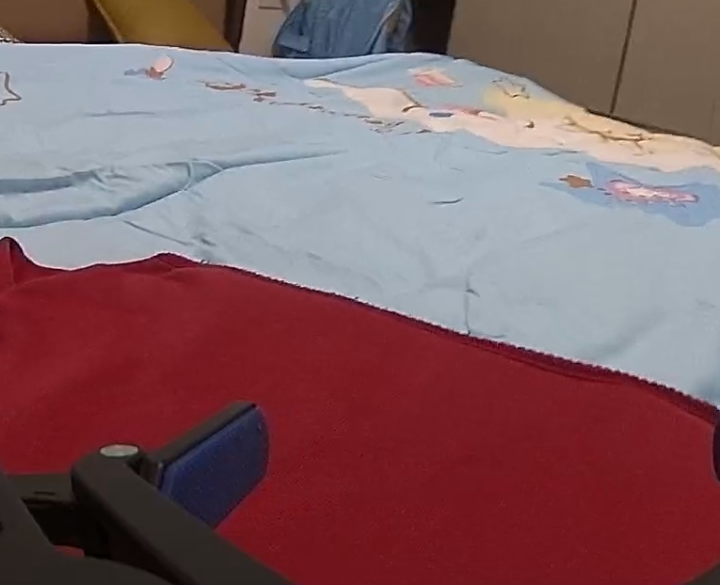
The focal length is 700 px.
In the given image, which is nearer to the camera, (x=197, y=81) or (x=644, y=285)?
(x=644, y=285)

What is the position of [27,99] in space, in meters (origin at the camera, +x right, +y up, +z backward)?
(-0.445, 0.238, -0.818)

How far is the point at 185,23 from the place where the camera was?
1900mm

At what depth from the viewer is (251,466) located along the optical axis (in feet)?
0.41

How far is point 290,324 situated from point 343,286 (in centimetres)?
10.1

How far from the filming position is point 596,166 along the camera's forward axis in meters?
0.91

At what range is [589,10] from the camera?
105.03 inches

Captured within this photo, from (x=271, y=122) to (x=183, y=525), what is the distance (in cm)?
90.1

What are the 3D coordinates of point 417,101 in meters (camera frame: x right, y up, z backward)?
(0.112, 0.390, -1.392)

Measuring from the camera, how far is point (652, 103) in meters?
2.64

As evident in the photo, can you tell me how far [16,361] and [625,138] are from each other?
127.8 centimetres

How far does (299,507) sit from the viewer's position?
0.23 meters

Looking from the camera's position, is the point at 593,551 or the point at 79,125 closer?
the point at 593,551

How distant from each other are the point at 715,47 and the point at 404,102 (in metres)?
1.81

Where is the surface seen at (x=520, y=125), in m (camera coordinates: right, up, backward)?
(0.291, 0.309, -1.242)

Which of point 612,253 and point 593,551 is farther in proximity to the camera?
point 612,253

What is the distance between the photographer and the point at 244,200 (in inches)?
22.46

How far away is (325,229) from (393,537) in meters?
0.35

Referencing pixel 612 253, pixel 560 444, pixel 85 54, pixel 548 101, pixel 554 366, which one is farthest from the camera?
pixel 548 101

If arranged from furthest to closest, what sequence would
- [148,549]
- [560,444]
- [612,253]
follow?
[612,253]
[560,444]
[148,549]

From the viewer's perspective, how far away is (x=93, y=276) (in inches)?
13.83

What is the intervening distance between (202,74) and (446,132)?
18.87 inches

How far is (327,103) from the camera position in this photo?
3.876 feet
